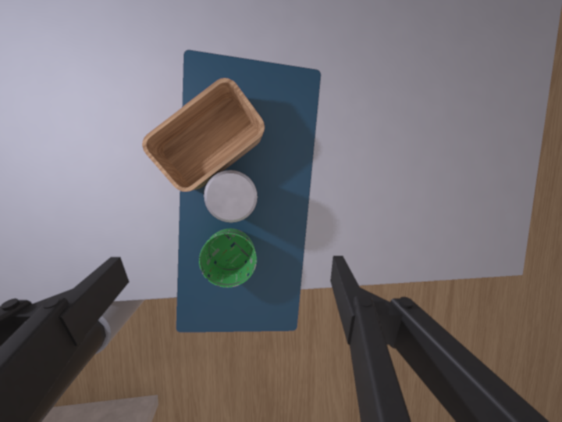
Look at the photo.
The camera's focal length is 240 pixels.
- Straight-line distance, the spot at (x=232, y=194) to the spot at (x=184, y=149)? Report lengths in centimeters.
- 15.4 cm
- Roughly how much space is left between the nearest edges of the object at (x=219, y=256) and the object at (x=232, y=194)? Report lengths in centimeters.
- 2.4 cm
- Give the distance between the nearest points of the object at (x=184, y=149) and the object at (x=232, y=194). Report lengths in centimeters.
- 0.6 cm
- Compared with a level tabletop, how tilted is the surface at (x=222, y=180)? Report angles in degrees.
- 1°
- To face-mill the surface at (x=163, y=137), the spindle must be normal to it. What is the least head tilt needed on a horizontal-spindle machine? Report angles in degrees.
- 0°
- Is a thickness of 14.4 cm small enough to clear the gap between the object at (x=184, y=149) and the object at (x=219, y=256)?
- no
